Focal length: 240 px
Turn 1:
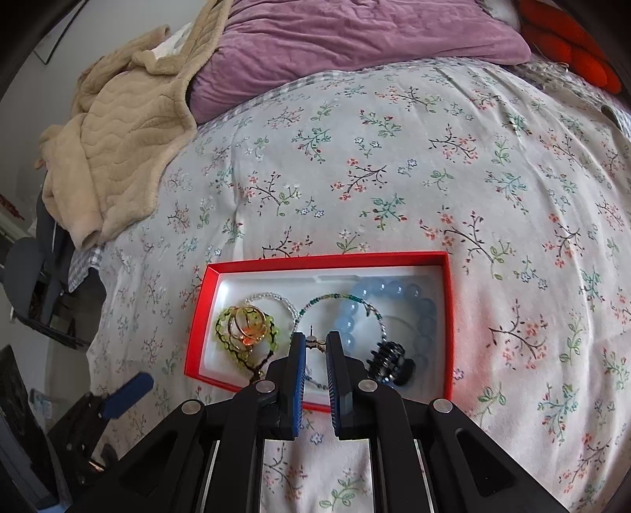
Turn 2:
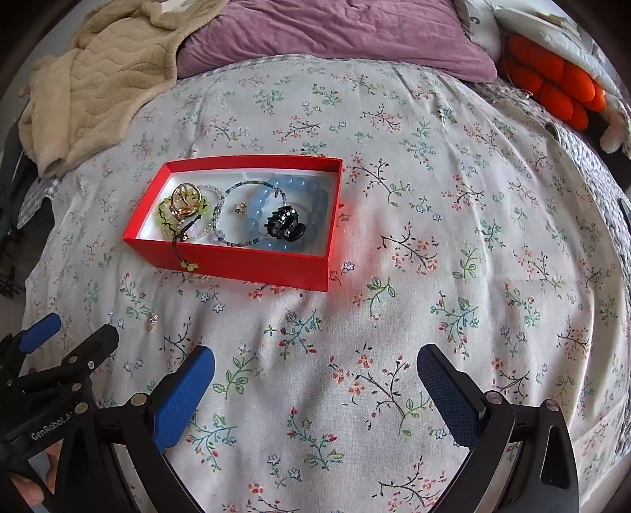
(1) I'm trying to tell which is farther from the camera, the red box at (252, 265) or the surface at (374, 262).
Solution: surface at (374, 262)
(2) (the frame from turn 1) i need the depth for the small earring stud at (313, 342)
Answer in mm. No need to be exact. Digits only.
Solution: 153
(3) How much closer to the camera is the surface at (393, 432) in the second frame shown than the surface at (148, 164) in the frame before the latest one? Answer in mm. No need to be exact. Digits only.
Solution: 271
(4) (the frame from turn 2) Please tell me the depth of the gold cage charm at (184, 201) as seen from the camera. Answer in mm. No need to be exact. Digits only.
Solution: 186
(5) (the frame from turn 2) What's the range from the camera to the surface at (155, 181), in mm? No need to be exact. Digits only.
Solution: 186
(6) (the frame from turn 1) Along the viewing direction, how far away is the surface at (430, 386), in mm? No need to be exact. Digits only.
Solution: 114
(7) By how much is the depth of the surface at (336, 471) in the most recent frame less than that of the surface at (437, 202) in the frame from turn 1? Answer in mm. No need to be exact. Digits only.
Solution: 60
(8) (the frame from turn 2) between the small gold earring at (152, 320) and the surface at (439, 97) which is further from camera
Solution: surface at (439, 97)
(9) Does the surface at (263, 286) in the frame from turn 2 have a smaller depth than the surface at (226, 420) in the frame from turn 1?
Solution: no
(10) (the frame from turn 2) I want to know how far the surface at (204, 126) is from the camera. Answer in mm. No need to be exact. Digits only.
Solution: 274
